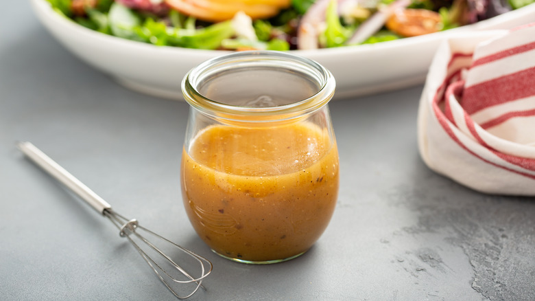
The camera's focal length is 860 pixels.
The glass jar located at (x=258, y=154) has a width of 2.5 in.
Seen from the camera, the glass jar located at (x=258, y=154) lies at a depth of 13.9 in.
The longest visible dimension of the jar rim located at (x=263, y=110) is 2.5 in.
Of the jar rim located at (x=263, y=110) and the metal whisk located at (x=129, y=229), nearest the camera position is the jar rim.
